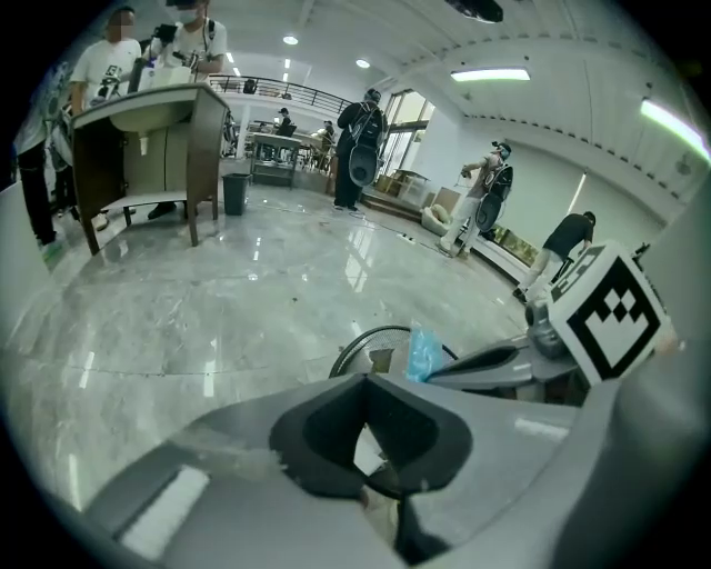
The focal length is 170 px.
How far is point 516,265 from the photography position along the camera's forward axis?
91.46 inches

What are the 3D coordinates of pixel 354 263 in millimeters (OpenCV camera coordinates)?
(-38, -163, 964)

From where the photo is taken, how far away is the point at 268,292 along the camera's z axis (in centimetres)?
58.2

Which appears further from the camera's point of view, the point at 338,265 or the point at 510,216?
the point at 510,216

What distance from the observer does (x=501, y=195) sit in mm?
1627

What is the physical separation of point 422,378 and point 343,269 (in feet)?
2.50

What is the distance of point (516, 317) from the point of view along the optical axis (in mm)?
1238

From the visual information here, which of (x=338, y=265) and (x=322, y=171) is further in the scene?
(x=322, y=171)

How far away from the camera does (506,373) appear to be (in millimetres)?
96

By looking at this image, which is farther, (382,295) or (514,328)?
(514,328)

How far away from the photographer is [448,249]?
2071 mm

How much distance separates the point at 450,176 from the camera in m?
3.16

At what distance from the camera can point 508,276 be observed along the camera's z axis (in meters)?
2.46

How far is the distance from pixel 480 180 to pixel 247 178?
2.56 meters

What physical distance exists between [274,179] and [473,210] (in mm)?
2993

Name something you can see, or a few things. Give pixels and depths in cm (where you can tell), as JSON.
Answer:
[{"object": "counter", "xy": [154, 121]}, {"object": "bag", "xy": [422, 353], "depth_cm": 18.6}, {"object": "bin", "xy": [353, 347]}]

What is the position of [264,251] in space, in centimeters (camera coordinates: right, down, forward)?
(-49.6, -20.8, 78.3)

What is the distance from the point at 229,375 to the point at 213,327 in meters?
0.17
